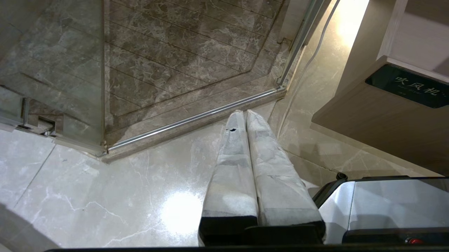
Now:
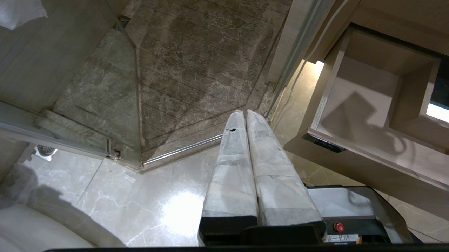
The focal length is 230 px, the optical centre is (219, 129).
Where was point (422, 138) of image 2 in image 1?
out of view
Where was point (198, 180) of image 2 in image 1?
[185, 172]
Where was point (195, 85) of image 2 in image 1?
[183, 44]
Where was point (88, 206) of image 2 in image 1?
[30, 210]
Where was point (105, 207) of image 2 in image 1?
[55, 210]
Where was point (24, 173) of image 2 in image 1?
out of view
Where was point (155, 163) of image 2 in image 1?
[126, 148]
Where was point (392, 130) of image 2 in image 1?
out of view
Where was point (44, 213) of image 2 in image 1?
out of view
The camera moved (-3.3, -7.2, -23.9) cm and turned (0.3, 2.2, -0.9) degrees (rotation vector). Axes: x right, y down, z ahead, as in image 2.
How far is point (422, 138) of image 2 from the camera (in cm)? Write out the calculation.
Same point in image 1: out of view, so can't triangulate
Estimated depth: about 63.9 cm
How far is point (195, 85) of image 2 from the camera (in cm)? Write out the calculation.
Same point in image 1: (183, 44)
Lens distortion: small
Corrected for the turn = (183, 44) rotated by (-0.3, -2.2, 0.9) degrees = (175, 44)
Shift in y = 44 - 85 = -41 px
Pixels from centre = 44 - 129 = -85 px
Depth = (focal length * move down - pixels from centre * move ahead) / shift = (230 * (-7.2) - (-85) * (-23.9)) / (-41) = (-1656 - 2031.5) / (-41) = -3687.5 / (-41) = 89.9 cm
